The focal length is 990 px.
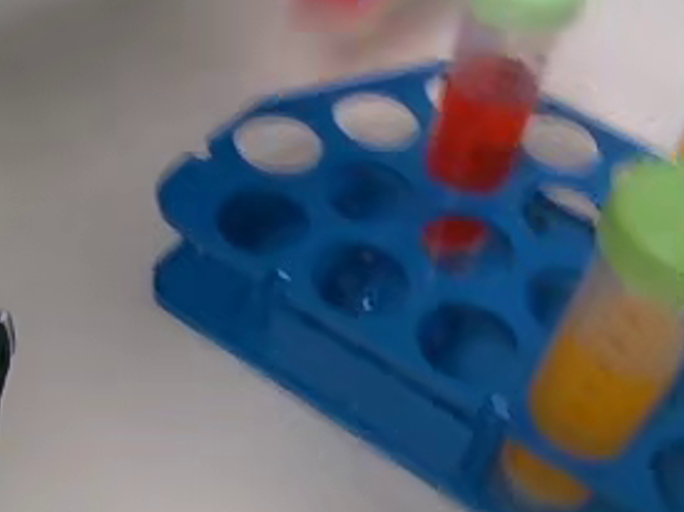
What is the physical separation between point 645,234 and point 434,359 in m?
0.09

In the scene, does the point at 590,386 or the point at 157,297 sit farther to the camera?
the point at 157,297

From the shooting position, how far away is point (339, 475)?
0.28m

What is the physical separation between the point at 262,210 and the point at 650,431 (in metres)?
0.12

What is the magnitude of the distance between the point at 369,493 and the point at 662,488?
7.8cm

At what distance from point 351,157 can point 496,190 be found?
45 millimetres

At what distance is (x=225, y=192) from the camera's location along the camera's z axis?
29.5cm

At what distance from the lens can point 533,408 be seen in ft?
0.84

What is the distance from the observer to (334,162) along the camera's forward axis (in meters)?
0.31

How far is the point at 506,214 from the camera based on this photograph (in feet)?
1.00

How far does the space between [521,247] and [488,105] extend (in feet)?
0.14

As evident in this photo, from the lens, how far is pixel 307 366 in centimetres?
28.7

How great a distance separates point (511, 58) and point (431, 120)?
64 millimetres

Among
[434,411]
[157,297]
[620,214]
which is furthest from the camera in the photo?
[157,297]

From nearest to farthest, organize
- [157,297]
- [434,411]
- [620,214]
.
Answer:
1. [620,214]
2. [434,411]
3. [157,297]

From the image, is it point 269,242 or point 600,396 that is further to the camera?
point 269,242

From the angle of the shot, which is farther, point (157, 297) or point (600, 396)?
point (157, 297)

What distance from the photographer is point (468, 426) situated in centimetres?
26.1

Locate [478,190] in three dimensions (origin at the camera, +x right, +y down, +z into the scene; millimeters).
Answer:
(42, -20, 308)

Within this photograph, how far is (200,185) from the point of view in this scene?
29.6 cm

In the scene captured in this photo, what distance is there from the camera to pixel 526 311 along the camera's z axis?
279 millimetres

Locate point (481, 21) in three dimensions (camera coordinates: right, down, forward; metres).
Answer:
(0.037, -0.062, 0.266)

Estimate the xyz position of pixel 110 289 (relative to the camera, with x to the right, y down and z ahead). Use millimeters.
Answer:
(-74, 11, 317)
